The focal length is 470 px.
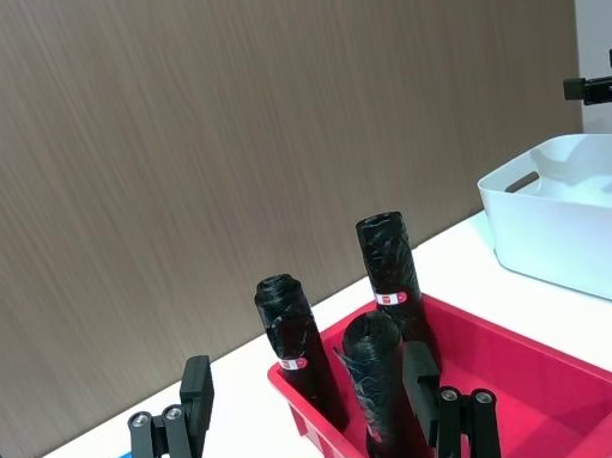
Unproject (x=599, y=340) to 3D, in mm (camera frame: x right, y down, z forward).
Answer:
(279, 106, 461)

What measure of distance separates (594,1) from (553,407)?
674 mm

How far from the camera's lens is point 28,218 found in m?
0.466

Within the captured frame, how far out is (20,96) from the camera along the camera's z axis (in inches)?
17.30

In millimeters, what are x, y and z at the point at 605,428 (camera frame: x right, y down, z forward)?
(182, 122, 297)

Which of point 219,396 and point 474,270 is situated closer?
point 219,396

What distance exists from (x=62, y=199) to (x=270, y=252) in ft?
0.827

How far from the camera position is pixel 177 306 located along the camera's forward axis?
22.23 inches

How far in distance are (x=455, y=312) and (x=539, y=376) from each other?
8.7cm

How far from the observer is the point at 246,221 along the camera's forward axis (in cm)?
58.3

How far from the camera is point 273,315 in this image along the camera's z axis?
1.264 ft

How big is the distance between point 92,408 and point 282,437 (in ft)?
0.777

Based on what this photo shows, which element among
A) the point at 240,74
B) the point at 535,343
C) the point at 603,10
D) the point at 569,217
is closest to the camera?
the point at 535,343

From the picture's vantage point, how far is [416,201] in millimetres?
709

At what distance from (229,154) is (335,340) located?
0.806 feet

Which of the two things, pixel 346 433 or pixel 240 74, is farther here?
pixel 240 74

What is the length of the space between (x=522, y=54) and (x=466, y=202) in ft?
0.824

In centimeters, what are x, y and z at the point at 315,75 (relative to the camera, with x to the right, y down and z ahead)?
(1.2, -19.2, 58.4)

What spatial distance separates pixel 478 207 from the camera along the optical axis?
0.775m

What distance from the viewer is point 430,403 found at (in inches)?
6.33

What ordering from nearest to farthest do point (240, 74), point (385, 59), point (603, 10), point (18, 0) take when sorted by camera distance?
1. point (18, 0)
2. point (240, 74)
3. point (385, 59)
4. point (603, 10)

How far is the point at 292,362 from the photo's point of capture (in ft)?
1.320

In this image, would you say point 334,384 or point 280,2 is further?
point 280,2
